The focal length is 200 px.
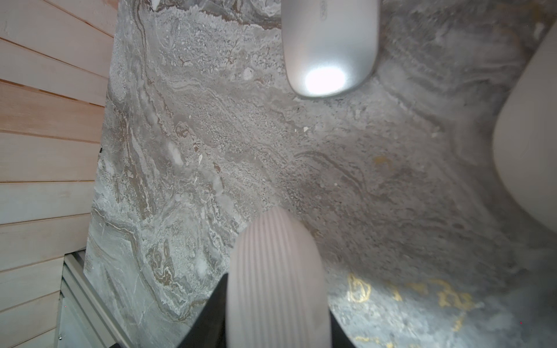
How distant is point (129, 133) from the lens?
10.39 inches

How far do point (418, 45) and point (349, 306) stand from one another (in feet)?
0.50

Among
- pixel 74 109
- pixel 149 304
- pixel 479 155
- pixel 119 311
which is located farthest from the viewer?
pixel 74 109

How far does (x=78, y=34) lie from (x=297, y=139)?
15.76 inches

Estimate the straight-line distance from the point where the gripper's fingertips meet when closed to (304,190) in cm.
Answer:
6.5

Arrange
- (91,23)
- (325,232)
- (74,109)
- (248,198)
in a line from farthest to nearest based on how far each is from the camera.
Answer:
(74,109) > (91,23) > (248,198) > (325,232)

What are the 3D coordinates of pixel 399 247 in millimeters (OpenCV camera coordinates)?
(77, 41, 112)

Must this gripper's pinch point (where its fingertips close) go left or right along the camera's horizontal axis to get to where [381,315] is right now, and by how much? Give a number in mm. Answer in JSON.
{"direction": "right", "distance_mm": 68}

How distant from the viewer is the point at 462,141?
0.328 feet

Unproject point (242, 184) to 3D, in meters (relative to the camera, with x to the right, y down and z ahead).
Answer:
(-0.022, 0.010, 0.169)

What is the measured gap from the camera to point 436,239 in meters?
0.10

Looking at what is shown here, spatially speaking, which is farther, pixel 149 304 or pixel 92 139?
pixel 92 139

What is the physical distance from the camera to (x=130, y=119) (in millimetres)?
263

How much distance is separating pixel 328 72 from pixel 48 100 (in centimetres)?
43.6

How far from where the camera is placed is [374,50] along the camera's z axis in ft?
0.36

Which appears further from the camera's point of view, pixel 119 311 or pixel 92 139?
pixel 92 139

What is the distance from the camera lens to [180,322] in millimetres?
206

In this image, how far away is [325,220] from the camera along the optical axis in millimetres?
133

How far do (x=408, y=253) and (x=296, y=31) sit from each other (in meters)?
0.14

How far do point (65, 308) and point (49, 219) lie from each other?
16.2 cm

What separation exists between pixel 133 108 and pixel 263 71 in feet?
0.67

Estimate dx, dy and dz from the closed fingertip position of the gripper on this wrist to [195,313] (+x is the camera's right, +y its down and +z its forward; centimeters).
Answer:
(-7.2, 8.2, 9.9)

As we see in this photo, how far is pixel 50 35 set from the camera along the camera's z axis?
0.28m

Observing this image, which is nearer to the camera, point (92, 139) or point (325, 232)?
point (325, 232)

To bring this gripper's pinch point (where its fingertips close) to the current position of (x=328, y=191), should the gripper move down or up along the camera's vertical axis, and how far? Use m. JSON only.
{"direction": "up", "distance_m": 0.038}

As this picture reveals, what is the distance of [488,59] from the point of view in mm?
96

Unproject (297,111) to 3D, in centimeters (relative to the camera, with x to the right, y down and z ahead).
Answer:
(2.2, -4.2, 14.5)
